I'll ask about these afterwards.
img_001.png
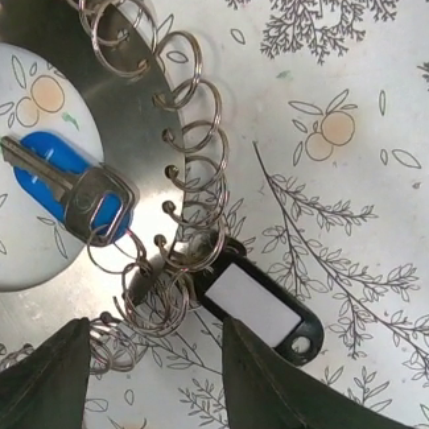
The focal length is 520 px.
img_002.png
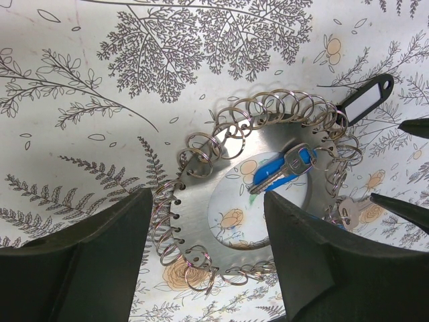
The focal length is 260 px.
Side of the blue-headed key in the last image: right.
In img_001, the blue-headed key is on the left.
